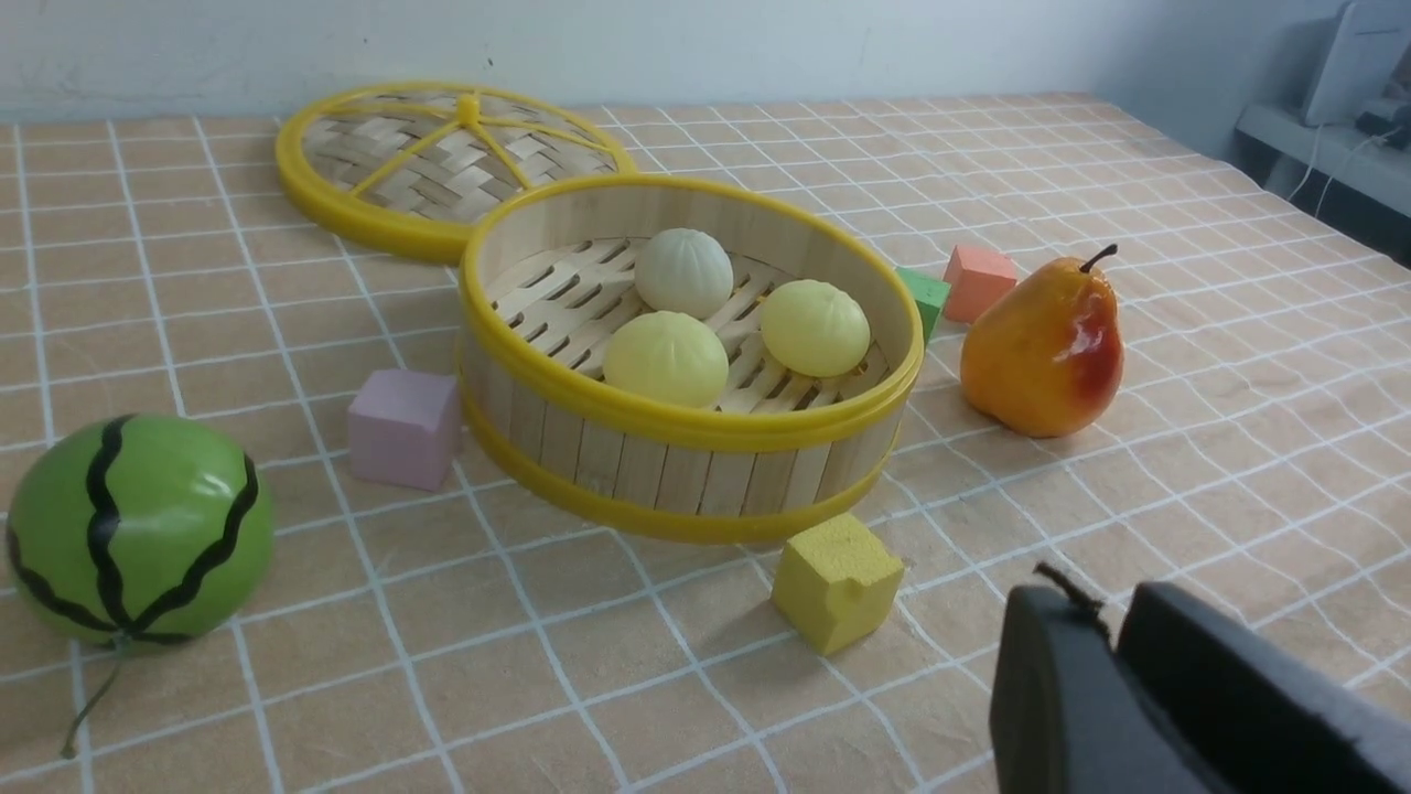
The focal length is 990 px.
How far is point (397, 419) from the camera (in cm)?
39.5
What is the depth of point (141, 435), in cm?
30.7
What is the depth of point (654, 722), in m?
0.348
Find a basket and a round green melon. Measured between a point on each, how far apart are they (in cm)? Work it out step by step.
Basket: pixel (746, 470), depth ≈ 40.5 cm
Round green melon: pixel (139, 533), depth ≈ 29.2 cm
Gap across the image ≈ 18.1 cm
Depth gap = 40.5 - 29.2 = 11.3 cm
Total distance = sqrt(gap across the image^2 + depth gap^2) = sqrt(18.1^2 + 11.3^2) = 21.3 cm
